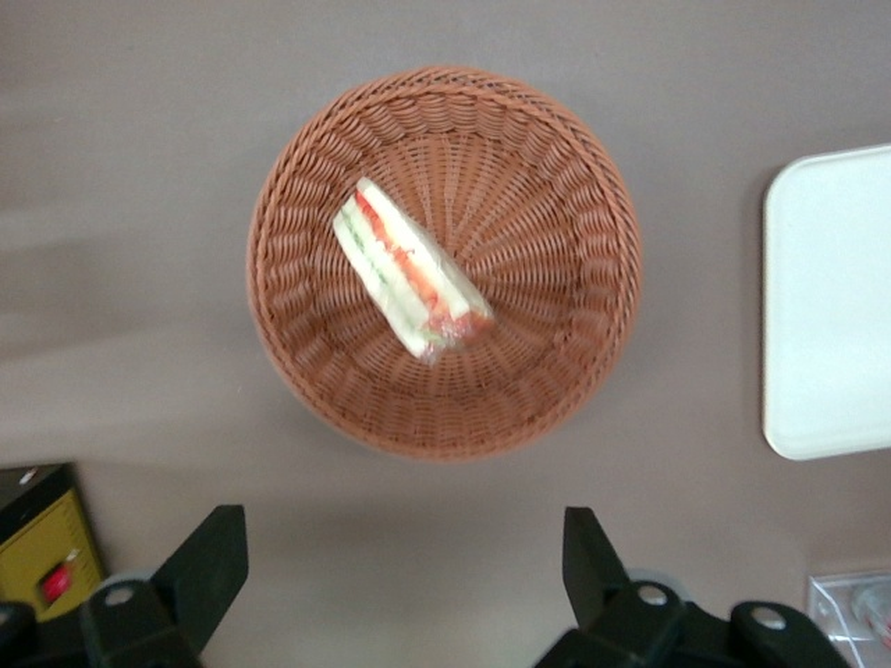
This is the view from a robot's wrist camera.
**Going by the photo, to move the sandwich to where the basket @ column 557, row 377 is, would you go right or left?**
Right

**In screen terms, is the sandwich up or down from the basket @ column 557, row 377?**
Up

